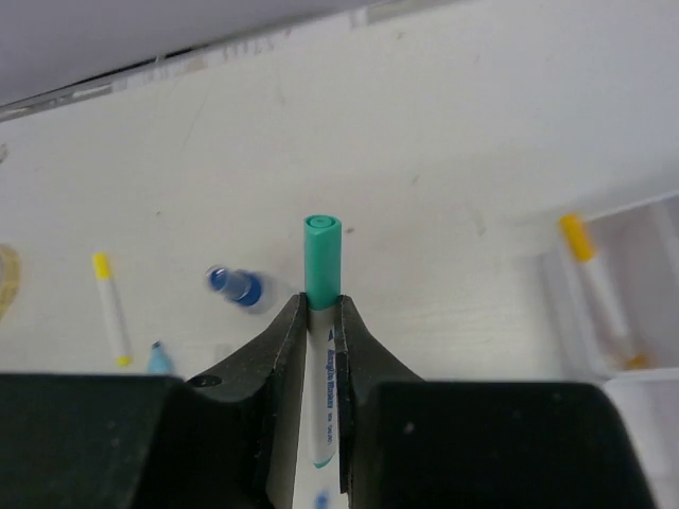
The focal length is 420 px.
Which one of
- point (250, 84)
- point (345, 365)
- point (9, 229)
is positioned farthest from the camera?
point (9, 229)

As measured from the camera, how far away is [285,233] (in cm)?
38.9

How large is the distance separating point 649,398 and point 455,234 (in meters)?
0.18

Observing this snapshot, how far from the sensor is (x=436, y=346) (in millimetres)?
332

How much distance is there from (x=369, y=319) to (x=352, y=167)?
14.3 cm

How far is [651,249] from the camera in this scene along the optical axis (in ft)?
0.81

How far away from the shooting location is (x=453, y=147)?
0.37 m

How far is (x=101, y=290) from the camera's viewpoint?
0.43 meters

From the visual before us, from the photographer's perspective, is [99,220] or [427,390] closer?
[427,390]

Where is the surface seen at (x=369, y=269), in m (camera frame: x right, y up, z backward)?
(0.026, -0.008, -0.361)

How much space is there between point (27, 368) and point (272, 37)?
1.448ft

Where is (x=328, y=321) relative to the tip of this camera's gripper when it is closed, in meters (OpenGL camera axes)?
(0.002, -0.006, -0.003)

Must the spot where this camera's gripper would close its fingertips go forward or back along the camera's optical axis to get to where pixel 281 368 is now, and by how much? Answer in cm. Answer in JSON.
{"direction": "back", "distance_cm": 6.5}

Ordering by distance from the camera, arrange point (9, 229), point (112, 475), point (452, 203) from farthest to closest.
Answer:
1. point (9, 229)
2. point (452, 203)
3. point (112, 475)

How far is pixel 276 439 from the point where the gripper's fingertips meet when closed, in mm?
76

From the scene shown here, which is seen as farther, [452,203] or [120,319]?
[120,319]

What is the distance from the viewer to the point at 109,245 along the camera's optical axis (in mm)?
438

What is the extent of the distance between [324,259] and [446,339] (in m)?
0.22

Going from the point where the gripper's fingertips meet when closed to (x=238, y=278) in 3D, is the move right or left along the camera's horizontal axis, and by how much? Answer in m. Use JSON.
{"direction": "left", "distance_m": 0.057}

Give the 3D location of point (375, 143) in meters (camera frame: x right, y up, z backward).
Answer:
(0.033, 0.109, -0.389)

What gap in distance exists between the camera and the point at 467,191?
1.167ft

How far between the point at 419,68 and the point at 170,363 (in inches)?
14.38

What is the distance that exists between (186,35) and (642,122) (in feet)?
1.55

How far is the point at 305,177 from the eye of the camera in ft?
1.31

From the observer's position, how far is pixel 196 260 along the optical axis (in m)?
0.41

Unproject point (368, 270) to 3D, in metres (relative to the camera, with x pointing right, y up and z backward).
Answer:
(0.025, -0.009, -0.361)

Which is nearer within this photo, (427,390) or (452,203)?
(427,390)
